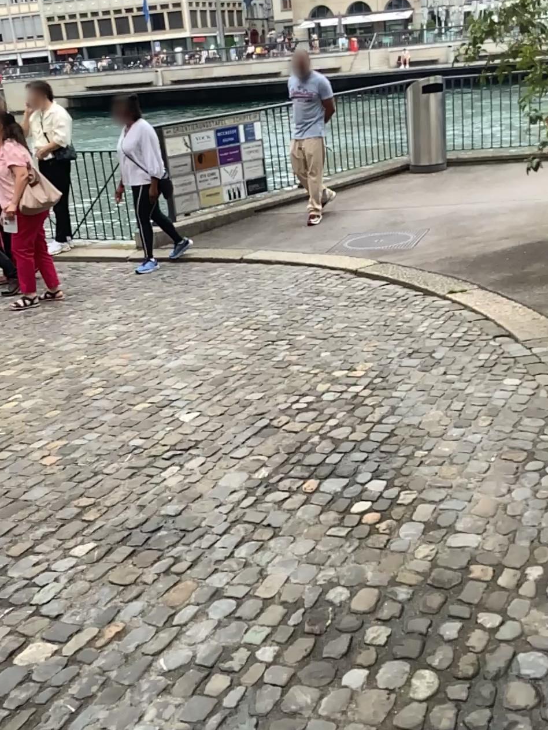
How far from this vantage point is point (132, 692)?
2.50m

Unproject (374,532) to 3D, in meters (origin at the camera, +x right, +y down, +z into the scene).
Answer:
(0.36, 0.60, 3.26)

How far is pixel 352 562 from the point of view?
3.06 meters

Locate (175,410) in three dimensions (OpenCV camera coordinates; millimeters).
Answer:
(-496, 235, 4659)

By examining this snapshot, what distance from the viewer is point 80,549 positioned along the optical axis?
131 inches

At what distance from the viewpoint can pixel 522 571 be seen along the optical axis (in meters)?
2.91

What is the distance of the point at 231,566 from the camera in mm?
3106

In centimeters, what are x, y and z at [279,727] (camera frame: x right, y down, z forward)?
(1, 92, 231)

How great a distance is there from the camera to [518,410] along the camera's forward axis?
4228mm

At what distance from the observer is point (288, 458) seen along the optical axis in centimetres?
395

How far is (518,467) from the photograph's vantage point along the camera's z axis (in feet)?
12.0

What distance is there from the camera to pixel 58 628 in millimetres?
2845
